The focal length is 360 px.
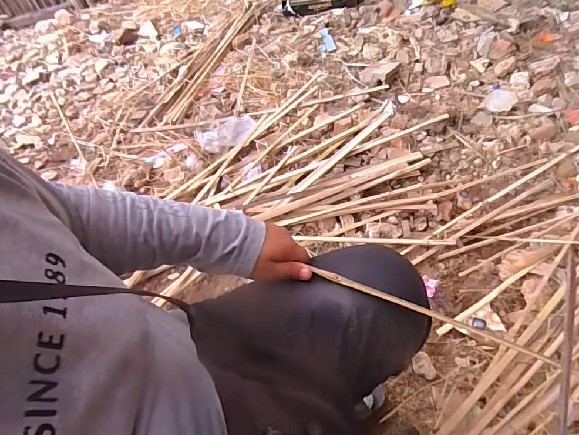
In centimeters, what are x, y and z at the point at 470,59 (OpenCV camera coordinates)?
(71.4, -62.4, 141.2)

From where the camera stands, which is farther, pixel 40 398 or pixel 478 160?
pixel 478 160

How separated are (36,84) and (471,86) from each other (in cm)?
173.3

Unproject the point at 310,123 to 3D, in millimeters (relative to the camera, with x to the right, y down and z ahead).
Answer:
(71, -308, 1180)

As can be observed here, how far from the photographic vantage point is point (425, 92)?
4.376ft

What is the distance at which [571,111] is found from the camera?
1.209m

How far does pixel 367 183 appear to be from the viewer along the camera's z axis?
1.014 meters

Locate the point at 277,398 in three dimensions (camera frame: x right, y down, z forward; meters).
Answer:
(-0.010, 0.146, 0.288)

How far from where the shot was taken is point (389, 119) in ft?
3.870

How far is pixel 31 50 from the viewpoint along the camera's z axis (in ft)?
5.507

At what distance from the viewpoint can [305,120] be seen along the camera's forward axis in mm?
1190

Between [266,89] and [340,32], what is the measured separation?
550 mm

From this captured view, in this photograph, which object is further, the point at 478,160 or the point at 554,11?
the point at 554,11

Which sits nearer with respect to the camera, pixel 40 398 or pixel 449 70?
pixel 40 398

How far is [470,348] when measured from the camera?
77.7 centimetres

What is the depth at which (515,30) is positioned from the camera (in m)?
1.508

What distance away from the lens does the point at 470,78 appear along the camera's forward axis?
136.2 centimetres

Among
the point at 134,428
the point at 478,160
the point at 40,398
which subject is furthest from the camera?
the point at 478,160

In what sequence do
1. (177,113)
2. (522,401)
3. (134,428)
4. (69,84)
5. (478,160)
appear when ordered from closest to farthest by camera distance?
1. (134,428)
2. (522,401)
3. (478,160)
4. (177,113)
5. (69,84)

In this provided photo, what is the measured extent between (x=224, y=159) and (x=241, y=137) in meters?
0.107

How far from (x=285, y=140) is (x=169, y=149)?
368 mm

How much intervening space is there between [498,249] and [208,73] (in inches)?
46.01

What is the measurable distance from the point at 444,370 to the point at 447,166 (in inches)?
23.76
